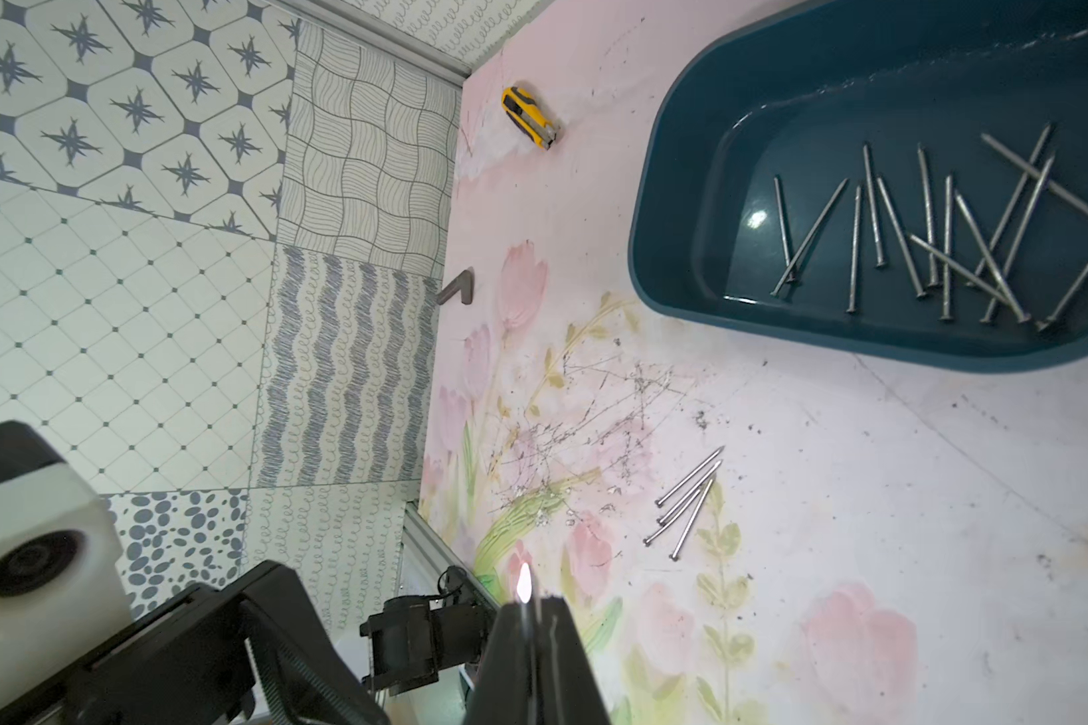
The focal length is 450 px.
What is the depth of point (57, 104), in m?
0.533
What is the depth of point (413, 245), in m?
0.791
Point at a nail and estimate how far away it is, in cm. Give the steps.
Location: (891, 211)
Edges: (879, 175), (922, 297)
Size in pixels = sqrt((922 - 879)^2 + (297 - 175)^2) = 129 px
True size ≈ 7.2 cm
Depth = focal length * true size / size in pixels = 450 * 7.2 / 129 = 25.1 cm
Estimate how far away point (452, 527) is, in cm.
68.2
